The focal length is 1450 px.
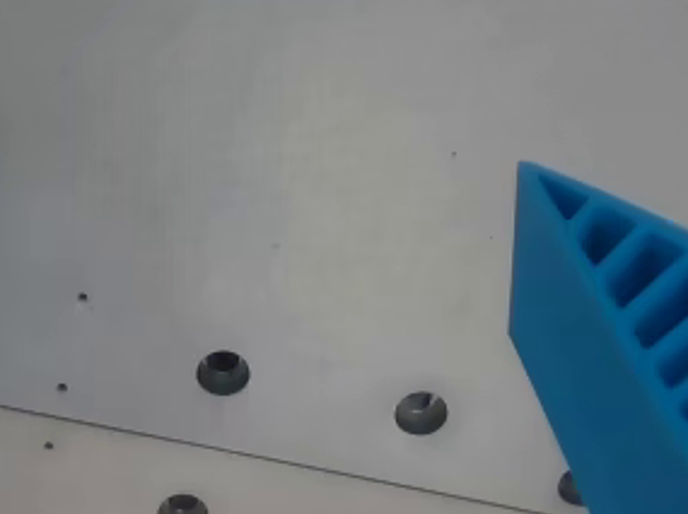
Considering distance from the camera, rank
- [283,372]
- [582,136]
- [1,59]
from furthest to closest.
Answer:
1. [283,372]
2. [582,136]
3. [1,59]

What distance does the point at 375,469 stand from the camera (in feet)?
1.71

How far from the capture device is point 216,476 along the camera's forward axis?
518mm

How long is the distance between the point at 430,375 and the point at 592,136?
0.327ft

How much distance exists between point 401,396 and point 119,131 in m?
0.14

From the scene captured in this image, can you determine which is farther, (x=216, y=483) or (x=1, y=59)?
(x=216, y=483)

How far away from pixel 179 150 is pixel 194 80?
2.4cm

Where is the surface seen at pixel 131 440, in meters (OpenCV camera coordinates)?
(-0.074, 0.064, 0.508)

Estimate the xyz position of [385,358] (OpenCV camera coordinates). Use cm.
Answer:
(1.4, 3.4, 50.1)

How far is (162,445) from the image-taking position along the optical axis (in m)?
0.51

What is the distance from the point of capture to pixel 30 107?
0.45 metres

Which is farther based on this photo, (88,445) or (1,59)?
(88,445)

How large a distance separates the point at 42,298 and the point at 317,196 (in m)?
0.10

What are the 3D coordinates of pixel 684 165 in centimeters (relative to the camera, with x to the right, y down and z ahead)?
(10.8, -3.0, 47.6)

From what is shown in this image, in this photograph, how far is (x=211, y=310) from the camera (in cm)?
48.7

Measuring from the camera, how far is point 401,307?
0.49m

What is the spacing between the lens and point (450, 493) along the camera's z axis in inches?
20.81

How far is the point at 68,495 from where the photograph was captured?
51.6cm

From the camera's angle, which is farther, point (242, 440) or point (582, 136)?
point (242, 440)

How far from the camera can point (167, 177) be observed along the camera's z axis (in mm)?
463

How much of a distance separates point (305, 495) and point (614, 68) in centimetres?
18.5

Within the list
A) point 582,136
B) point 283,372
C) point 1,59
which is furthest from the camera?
point 283,372

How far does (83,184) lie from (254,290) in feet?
0.22
